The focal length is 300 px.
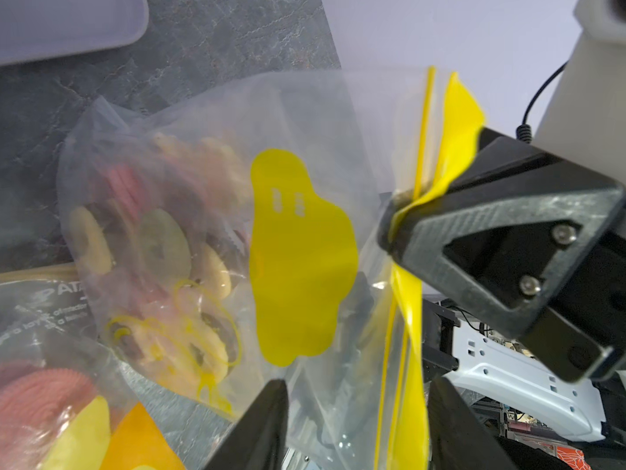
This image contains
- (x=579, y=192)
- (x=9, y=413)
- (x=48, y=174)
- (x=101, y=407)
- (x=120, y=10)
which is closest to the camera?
(x=579, y=192)

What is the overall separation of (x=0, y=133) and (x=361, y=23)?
44.9cm

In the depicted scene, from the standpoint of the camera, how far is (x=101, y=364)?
0.20 meters

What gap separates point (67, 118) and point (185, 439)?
21.4 centimetres

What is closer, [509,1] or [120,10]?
[120,10]

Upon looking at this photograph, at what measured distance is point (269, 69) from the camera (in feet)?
1.09

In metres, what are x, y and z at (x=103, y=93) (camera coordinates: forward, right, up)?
(0.206, -0.130, 0.084)

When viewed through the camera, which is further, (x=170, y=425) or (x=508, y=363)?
(x=508, y=363)

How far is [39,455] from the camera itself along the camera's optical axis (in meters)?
0.14

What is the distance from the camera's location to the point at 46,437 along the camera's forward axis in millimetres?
143

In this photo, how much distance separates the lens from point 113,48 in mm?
204

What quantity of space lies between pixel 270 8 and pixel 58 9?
0.22 meters

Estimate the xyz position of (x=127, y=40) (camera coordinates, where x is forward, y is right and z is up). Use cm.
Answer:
(20.8, -11.8, 11.8)

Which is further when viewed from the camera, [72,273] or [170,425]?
[170,425]

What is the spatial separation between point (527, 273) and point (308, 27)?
1.393 feet

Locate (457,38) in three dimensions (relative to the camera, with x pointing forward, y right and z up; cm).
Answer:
(41.7, 22.0, 27.9)

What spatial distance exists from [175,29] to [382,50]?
1.092ft

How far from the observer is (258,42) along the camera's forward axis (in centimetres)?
32.0

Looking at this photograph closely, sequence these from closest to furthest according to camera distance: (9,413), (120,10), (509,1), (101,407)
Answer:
1. (9,413)
2. (101,407)
3. (120,10)
4. (509,1)

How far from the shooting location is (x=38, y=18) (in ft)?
0.60

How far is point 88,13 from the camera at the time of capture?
0.20 metres

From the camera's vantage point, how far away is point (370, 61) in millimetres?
473

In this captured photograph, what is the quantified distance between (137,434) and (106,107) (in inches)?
7.13
